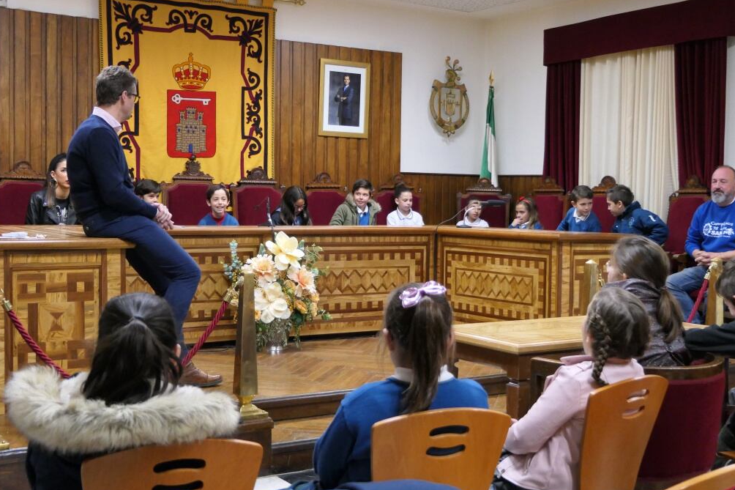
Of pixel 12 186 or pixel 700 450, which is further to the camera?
pixel 12 186

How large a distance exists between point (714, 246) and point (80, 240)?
180 inches

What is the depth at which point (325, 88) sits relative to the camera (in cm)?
921

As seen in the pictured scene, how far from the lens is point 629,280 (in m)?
3.02

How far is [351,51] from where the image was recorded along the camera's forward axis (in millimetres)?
9341

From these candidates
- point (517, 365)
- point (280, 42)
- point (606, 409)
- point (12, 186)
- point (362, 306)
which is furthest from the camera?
point (280, 42)

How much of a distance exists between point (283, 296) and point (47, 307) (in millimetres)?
1685

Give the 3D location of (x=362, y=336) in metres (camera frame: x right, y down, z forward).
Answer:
(-0.03, 0.65, 5.88)

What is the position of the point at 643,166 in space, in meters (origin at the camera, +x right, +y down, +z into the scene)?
(2.79, -0.79, 8.40)

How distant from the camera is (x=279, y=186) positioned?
896 centimetres

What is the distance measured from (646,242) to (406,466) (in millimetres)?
1717

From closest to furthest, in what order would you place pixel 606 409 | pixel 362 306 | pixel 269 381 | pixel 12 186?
1. pixel 606 409
2. pixel 269 381
3. pixel 362 306
4. pixel 12 186

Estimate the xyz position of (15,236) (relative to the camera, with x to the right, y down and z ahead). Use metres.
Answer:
(-1.56, -0.04, 3.70)

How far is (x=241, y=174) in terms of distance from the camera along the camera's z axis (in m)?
8.70

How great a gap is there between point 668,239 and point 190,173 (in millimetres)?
4512

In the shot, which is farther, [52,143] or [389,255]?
[52,143]

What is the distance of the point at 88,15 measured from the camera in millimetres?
7902

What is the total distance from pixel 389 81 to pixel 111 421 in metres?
8.33

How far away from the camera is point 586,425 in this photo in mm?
2206

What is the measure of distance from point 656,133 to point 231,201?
4249mm

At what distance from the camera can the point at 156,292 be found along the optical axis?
3964mm

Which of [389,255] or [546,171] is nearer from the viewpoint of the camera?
[389,255]

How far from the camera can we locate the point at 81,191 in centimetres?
367
